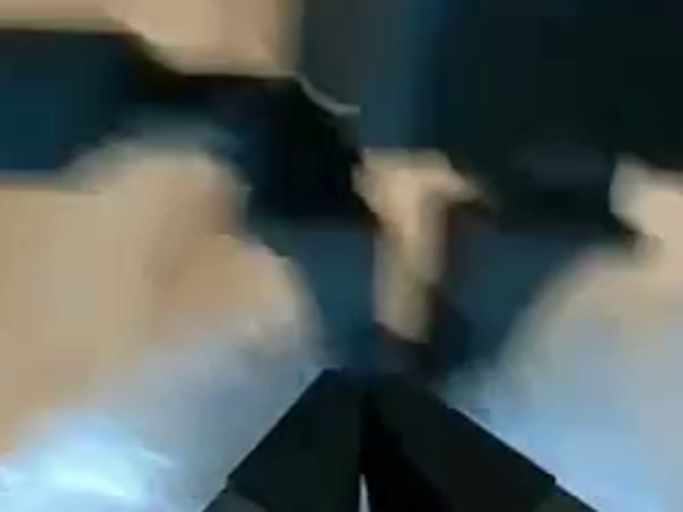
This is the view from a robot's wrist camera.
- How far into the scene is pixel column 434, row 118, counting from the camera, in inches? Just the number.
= 5.5
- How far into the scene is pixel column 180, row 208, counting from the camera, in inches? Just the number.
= 14.7
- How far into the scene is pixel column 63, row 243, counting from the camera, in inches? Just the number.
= 13.9
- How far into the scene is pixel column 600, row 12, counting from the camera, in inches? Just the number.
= 5.5
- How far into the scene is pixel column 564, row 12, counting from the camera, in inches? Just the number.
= 5.4
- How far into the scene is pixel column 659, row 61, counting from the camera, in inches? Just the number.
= 5.8
